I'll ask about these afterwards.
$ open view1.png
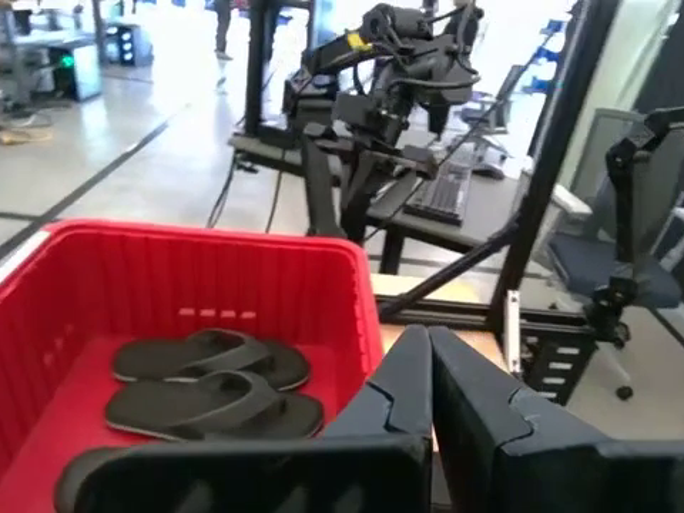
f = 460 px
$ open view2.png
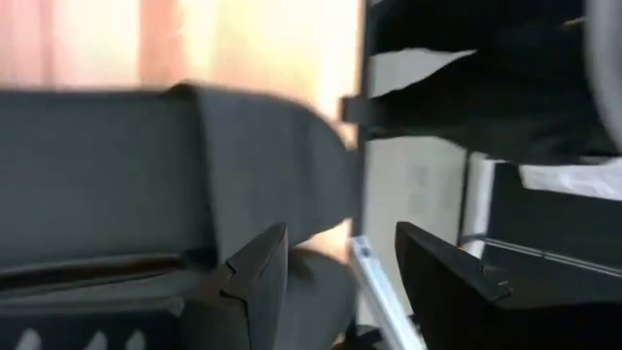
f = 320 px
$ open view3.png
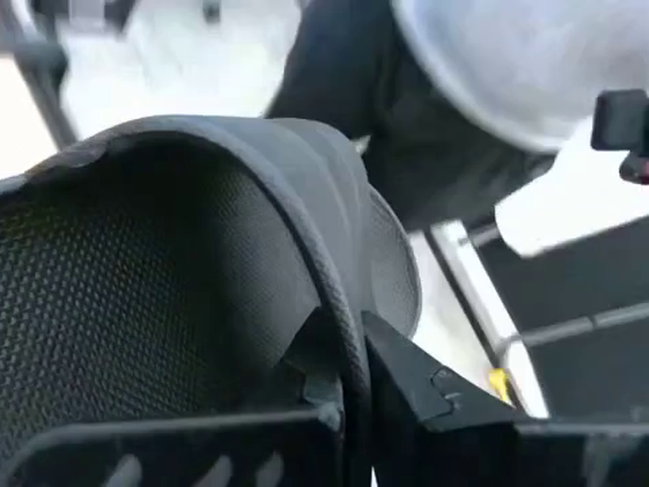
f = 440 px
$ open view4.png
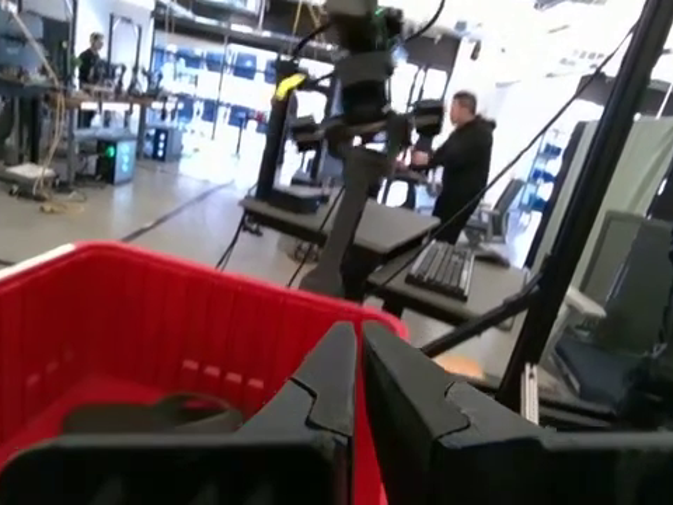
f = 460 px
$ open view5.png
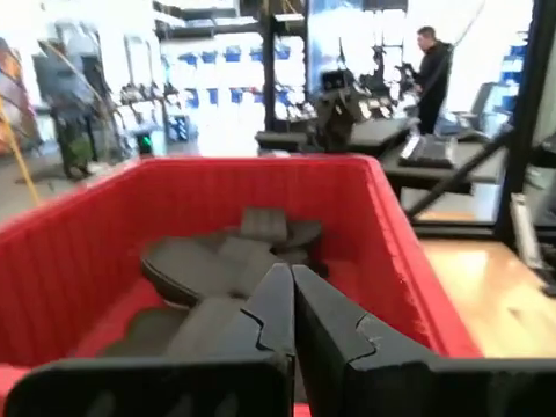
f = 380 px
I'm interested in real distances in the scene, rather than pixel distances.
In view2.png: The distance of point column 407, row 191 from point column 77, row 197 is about 5.3 feet.
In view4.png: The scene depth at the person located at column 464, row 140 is 10.6 feet.
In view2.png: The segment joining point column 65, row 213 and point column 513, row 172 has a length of 7.3 feet.
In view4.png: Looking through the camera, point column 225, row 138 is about 18.7 feet away.
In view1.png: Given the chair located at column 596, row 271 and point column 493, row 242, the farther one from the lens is the chair located at column 596, row 271.
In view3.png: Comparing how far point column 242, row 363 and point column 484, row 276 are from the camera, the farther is point column 484, row 276.
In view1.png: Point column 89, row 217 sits 9.4 feet from the camera.
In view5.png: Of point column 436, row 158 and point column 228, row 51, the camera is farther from point column 228, row 51.
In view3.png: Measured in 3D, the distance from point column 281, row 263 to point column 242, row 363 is 0.1 feet.
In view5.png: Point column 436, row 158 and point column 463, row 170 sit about 1.2 feet from each other.
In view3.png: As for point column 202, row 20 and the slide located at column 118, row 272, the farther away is point column 202, row 20.
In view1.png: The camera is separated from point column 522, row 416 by 0.2 feet.
